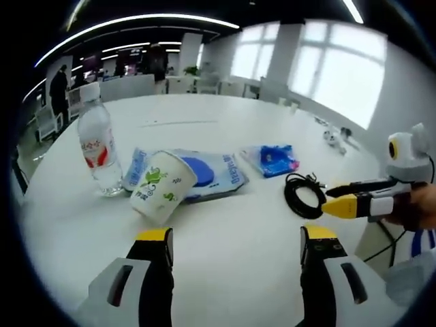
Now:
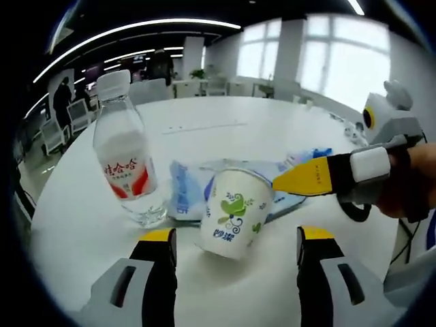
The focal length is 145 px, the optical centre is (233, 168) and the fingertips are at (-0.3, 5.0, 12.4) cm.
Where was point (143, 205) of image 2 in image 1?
[104, 175]
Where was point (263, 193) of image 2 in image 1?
[181, 172]
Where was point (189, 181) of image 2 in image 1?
[144, 164]
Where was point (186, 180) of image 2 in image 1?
[142, 163]
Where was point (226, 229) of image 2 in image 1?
[143, 191]
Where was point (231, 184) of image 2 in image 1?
[155, 161]
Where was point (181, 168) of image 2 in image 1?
[141, 154]
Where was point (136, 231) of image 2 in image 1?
[101, 199]
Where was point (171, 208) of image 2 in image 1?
[125, 182]
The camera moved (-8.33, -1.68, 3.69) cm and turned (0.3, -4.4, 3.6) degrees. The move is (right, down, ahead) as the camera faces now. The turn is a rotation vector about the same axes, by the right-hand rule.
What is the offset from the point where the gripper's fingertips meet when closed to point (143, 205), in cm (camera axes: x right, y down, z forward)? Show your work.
Match in image 1: (104, 175)
Lens distortion: large, but it has little effect on this depth
With the camera's turn undone = (104, 175) rotated by (-0.3, 4.4, -3.6) degrees = (123, 183)
Parallax in y = 183 - 205 = -22 px
Pixels from centre = 183 - 168 = 15 px
Depth = (focal length · move down - pixels from centre · move ahead) / parallax = (145 · (-1.68) - 15 · 3.69) / (-22) = (-243.6 - 55.35) / (-22) = -298.95 / (-22) = 13.6 cm
Right of the camera ≈ -10.1 cm
Down from the camera ≈ 4.2 cm
Offset = (right, down, depth) - fingertips = (-10.1, 4.2, 13.6) - (-0.3, 5.0, 12.4) = (-9.8, -0.8, 1.2) cm
Between the fingers? no
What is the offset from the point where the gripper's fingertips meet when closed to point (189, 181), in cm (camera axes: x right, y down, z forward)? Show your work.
Match in image 1: (144, 164)
Lens distortion: too large to triangulate
Depth by eye ≈ 21.6 cm
Right of the camera ≈ -6.8 cm
Down from the camera ≈ 2.1 cm
Offset = (right, down, depth) - fingertips = (-6.8, 2.1, 21.6) - (-0.3, 5.0, 12.4) = (-6.5, -2.9, 9.2) cm
Between the fingers? no
